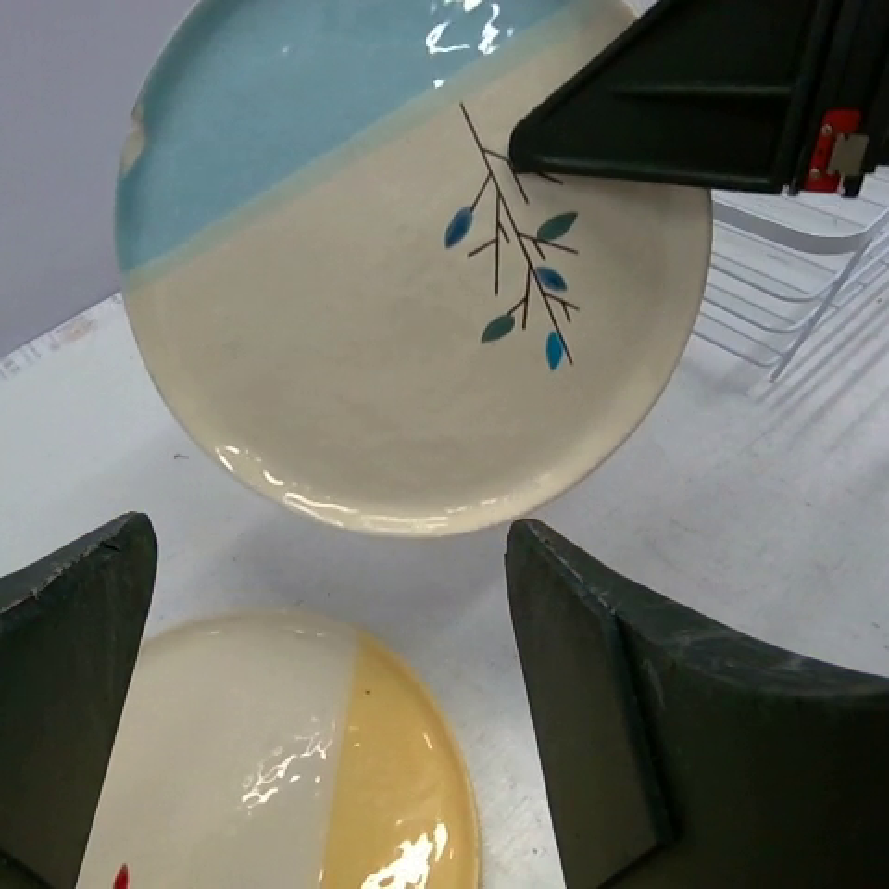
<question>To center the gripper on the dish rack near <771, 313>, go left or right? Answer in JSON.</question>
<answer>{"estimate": "right"}</answer>
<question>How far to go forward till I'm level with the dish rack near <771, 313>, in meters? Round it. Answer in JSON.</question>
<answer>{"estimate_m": 0.29}</answer>
